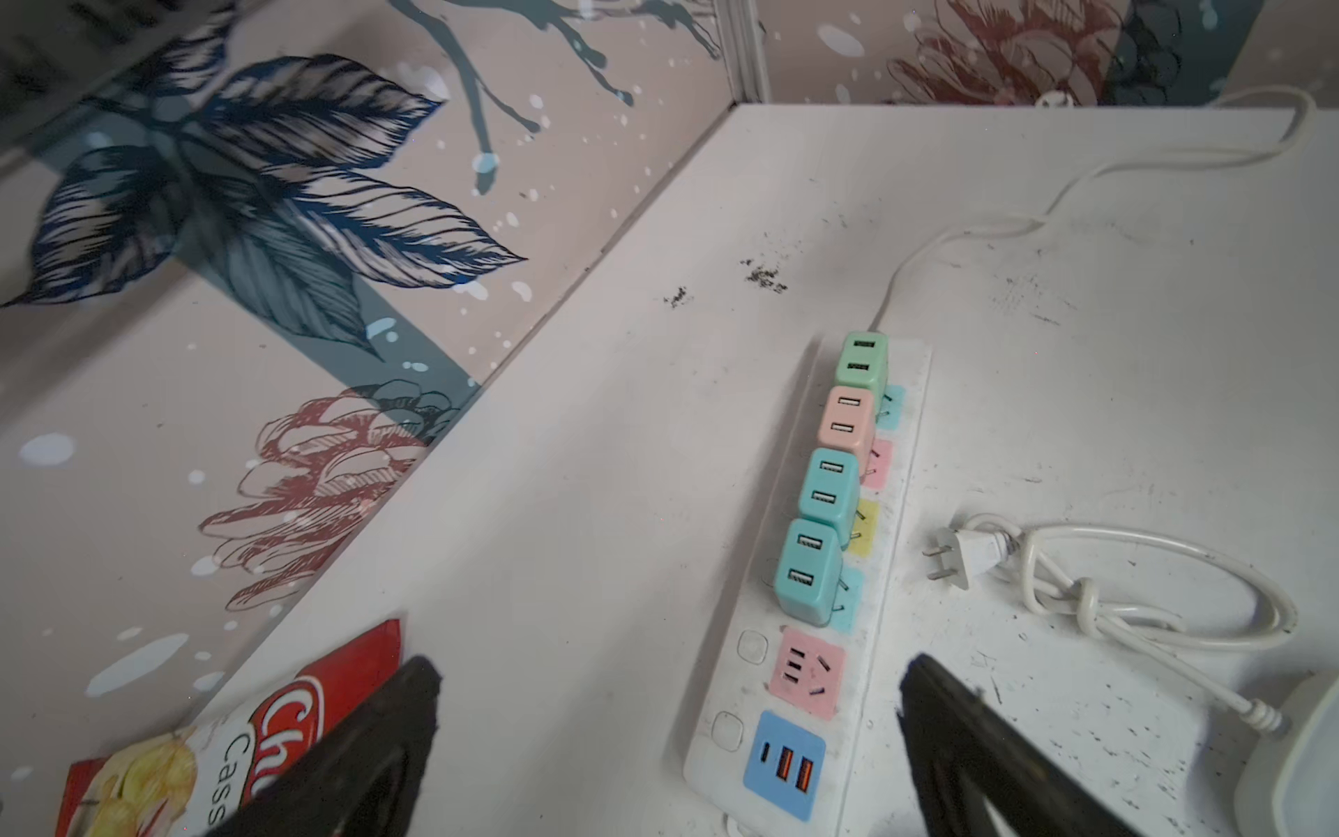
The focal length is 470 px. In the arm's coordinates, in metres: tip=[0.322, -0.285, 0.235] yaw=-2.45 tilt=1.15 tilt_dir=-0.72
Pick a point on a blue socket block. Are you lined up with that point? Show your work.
Blue socket block: at (783, 768)
Where the gripper would land if lowered vertically: (795, 749)
Error right in the picture ≈ -0.007 m
Error up in the picture ≈ -0.007 m
Picture right, in the arm's axes = (cos(yaw), sin(yaw)) = (cos(-2.45), sin(-2.45)) = (-0.770, -0.638)
Picture up, in the arm's axes = (-sin(yaw), cos(yaw)) = (0.638, -0.770)
Move = error right × picture right + error up × picture up = -0.007 × (-0.770, -0.638) + (-0.007) × (0.638, -0.770) = (0.001, 0.010) m
Goal = tip + move = (0.322, -0.285) + (0.001, 0.010) = (0.323, -0.275) m
Distance to move = √(0.001² + 0.010²) = 0.010 m
Lined up (within 0.02 m)? 0.010 < 0.02, so yes
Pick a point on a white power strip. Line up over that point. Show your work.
White power strip: at (727, 745)
Where the gripper would land if lowered vertically: (795, 749)
Error right in the picture ≈ -0.035 m
Error up in the picture ≈ 0.003 m
Picture right, in the arm's axes = (cos(yaw), sin(yaw)) = (cos(-2.45), sin(-2.45)) = (-0.770, -0.638)
Picture up, in the arm's axes = (-sin(yaw), cos(yaw)) = (0.638, -0.770)
Move = error right × picture right + error up × picture up = -0.035 × (-0.770, -0.638) + 0.003 × (0.638, -0.770) = (0.029, 0.020) m
Goal = tip + move = (0.322, -0.285) + (0.029, 0.020) = (0.351, -0.265) m
Distance to move = √(0.029² + 0.020²) = 0.035 m
Lined up to begin with (within 0.02 m)? 0.035 ≥ 0.02, so no
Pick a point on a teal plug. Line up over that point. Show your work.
Teal plug: at (811, 553)
Where the gripper would land if lowered vertically: (795, 749)
Error right in the picture ≈ 0.028 m
Error up in the picture ≈ 0.075 m
Picture right, in the arm's axes = (cos(yaw), sin(yaw)) = (cos(-2.45), sin(-2.45)) = (-0.770, -0.638)
Picture up, in the arm's axes = (-sin(yaw), cos(yaw)) = (0.638, -0.770)
Move = error right × picture right + error up × picture up = 0.028 × (-0.770, -0.638) + 0.075 × (0.638, -0.770) = (0.026, -0.076) m
Goal = tip + move = (0.322, -0.285) + (0.026, -0.076) = (0.348, -0.361) m
Distance to move = √(0.026² + (-0.076)²) = 0.080 m
Lined up to begin with (within 0.02 m)? 0.080 ≥ 0.02, so no
